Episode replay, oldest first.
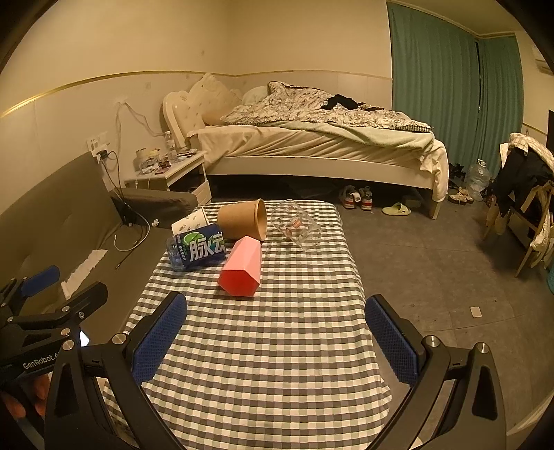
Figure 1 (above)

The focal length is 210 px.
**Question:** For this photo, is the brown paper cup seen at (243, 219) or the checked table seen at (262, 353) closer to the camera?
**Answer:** Should be the checked table.

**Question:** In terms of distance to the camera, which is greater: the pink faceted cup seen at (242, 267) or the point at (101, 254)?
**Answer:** The point at (101, 254) lies farther out.

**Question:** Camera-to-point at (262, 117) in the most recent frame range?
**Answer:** I'd say 1362 mm.

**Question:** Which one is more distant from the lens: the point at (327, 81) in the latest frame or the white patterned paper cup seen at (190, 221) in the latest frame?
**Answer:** The point at (327, 81) in the latest frame lies farther out.

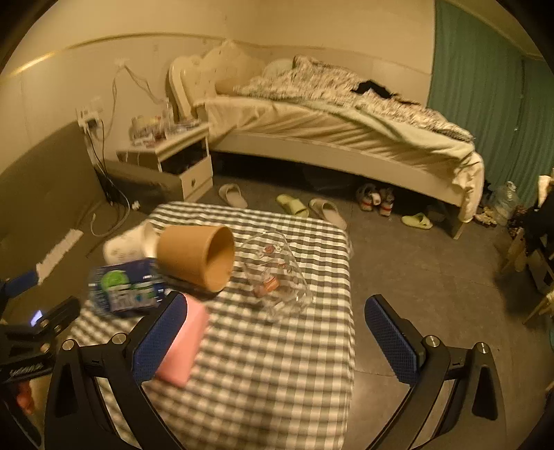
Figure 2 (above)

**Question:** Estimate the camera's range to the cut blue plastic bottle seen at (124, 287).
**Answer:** Its depth is about 203 mm.

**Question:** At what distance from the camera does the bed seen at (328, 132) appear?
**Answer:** Roughly 1063 mm from the viewpoint.

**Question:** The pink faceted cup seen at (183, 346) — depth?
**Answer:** Roughly 175 mm from the viewpoint.

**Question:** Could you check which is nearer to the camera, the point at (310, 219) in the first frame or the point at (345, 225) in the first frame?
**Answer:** The point at (310, 219) in the first frame is closer.

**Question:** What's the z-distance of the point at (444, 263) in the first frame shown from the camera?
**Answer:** Around 997 mm.

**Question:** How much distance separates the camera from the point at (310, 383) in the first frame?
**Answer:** Close to 217 mm.

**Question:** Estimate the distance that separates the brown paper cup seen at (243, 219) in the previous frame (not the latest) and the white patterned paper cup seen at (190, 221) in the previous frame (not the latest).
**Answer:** It comes to 119 mm.

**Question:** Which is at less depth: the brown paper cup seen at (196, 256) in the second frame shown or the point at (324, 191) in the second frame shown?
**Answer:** Pretty sure it's the brown paper cup seen at (196, 256) in the second frame shown.

